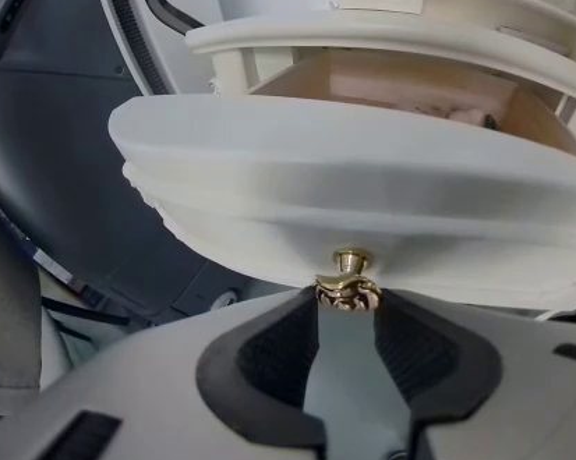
Query: distance camera point 403,364
Measure in millimeters. Number only.
Result: 79
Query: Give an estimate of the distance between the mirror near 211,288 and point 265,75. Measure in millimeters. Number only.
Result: no mirror in this image
Query: Point 375,18 vs point 407,364, which is nearer the lens?
Result: point 407,364
